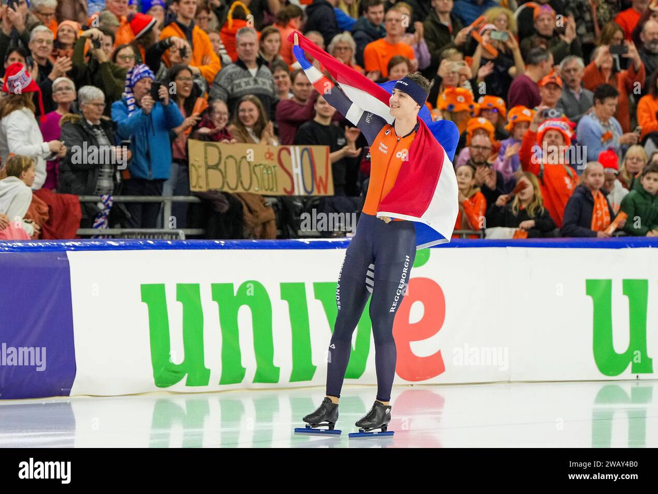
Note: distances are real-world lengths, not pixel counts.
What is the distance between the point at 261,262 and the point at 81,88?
9.71ft

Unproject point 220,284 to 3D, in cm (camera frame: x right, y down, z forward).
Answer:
(-93, 33, 894)

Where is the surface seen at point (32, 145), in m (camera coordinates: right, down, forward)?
(-2.83, -0.96, 9.94)

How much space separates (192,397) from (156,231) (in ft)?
7.67

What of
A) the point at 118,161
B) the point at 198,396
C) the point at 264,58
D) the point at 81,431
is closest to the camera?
the point at 81,431

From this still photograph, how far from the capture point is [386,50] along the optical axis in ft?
44.0

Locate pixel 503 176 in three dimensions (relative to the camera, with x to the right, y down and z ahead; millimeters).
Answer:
(2097, -841, 12502)

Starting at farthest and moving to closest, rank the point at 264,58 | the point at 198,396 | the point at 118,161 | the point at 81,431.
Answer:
1. the point at 264,58
2. the point at 118,161
3. the point at 198,396
4. the point at 81,431

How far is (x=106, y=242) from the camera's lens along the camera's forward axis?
28.2ft

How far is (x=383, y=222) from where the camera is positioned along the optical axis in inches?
257

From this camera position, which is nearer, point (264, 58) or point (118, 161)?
point (118, 161)

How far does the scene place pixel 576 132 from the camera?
537 inches

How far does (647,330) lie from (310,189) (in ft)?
12.6

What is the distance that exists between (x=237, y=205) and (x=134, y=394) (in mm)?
2814

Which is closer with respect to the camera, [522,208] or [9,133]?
[9,133]

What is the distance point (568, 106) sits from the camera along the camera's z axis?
1397cm

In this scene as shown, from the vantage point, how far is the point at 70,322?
27.4 ft

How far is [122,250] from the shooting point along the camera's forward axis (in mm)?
8632

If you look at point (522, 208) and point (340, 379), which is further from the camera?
point (522, 208)

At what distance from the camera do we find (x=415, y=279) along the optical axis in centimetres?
948

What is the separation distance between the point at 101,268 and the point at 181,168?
9.07 ft

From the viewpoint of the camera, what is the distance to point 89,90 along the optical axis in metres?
10.4

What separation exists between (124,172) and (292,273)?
258 cm
